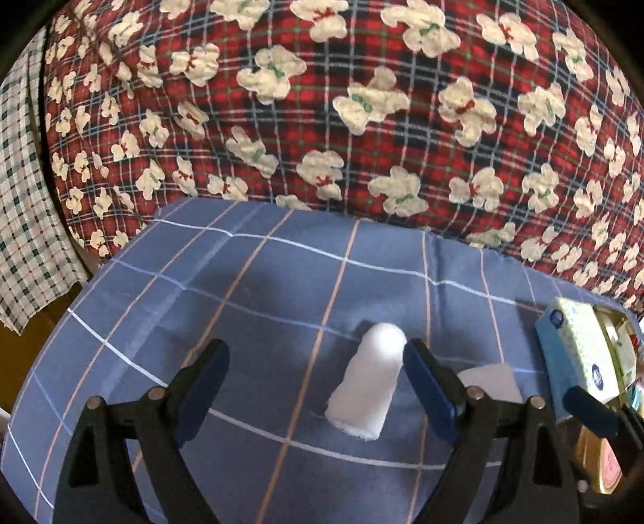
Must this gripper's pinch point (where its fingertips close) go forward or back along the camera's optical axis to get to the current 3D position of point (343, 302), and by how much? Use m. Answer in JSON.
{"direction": "forward", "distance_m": 0.083}

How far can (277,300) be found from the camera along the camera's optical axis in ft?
0.690

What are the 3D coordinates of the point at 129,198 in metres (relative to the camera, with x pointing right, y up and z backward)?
(-0.382, 0.158, -0.380)

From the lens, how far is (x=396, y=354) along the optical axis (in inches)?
6.05

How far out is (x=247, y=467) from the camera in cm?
11.3

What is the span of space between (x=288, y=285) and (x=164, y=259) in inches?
5.83

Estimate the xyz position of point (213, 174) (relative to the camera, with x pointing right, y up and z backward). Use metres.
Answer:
(-0.156, 0.154, -0.330)

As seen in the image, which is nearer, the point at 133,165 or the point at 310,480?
the point at 310,480

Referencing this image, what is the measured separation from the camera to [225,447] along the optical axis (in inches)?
4.75

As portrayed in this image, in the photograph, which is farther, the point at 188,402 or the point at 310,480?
the point at 310,480

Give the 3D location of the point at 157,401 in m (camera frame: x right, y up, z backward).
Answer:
(-0.053, -0.043, -0.063)

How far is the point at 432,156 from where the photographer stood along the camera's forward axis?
0.727 feet

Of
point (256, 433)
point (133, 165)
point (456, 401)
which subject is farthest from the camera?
point (133, 165)

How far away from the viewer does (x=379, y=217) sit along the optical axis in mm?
305

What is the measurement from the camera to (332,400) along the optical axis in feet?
0.435

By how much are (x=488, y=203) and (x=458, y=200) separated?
4.2cm

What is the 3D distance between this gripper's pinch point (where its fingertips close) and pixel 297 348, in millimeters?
53

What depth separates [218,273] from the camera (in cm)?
23.0

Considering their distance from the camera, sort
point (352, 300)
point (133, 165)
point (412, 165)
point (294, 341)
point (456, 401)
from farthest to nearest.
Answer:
point (133, 165) > point (412, 165) > point (352, 300) > point (294, 341) > point (456, 401)

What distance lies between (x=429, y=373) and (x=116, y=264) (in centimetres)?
32.7

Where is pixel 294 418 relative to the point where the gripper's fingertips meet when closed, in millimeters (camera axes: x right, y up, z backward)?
(-13, -57, -10)

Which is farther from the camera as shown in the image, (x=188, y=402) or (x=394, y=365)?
(x=394, y=365)

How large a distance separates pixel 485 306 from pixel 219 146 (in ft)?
1.253

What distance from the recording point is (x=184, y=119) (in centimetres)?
25.6

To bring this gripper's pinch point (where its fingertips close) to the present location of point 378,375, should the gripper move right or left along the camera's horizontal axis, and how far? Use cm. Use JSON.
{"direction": "right", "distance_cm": 4.0}

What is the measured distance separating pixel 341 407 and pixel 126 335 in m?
0.187

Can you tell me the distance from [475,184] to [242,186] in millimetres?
313
